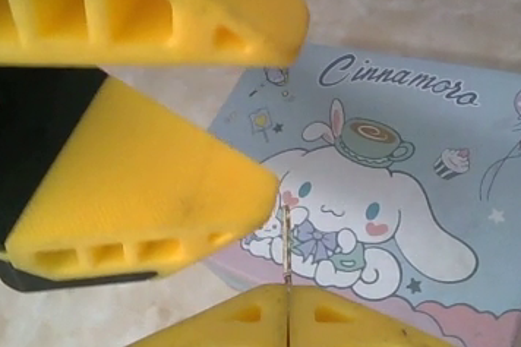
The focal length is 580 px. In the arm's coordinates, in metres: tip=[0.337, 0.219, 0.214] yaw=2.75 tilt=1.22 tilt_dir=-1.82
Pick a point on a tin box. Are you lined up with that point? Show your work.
Tin box: at (463, 180)
Where the gripper would land if it went straight down: below the image
Error right in the image ≈ 0.028 m
Error up in the image ≈ 0.097 m
Image right, in the arm's axes = (cos(yaw), sin(yaw)) = (cos(2.75), sin(2.75)) = (-0.924, 0.382)
Image up, in the arm's axes = (-sin(yaw), cos(yaw)) = (-0.382, -0.924)
Move = error right × image right + error up × image up = 0.028 × (-0.924, 0.382) + 0.097 × (-0.382, -0.924) = (-0.063, -0.079) m
Goal = tip + move = (0.337, 0.219) + (-0.063, -0.079) = (0.274, 0.140) m
Distance to move = √((-0.063)² + (-0.079)²) = 0.101 m
Lined up (within 0.02 m)? 0.101 ≥ 0.02, so no
